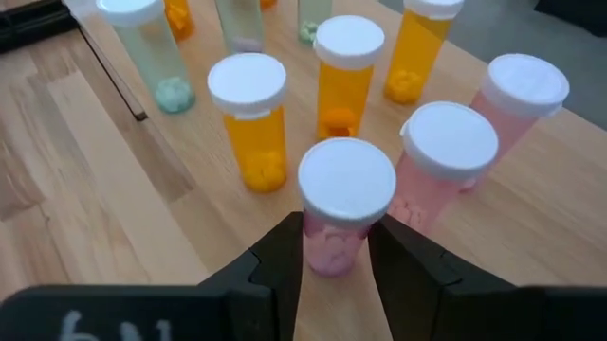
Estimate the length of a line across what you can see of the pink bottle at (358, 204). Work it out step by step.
Physical size ~ 2.3 cm
Edge pixels: (305, 209), (389, 202)
Size in pixels = sqrt((389 - 305)**2 + (209 - 202)**2) = 84 px
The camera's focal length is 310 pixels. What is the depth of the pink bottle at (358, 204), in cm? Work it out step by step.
Distance = focal length * physical size / size in pixels = 310 * 2.3 / 84 = 8.5 cm
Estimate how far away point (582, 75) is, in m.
1.691
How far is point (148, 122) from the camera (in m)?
0.368
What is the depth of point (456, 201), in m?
0.147
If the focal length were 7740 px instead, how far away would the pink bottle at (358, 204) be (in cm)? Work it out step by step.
Distance = focal length * physical size / size in pixels = 7740 * 2.3 / 84 = 211.9 cm
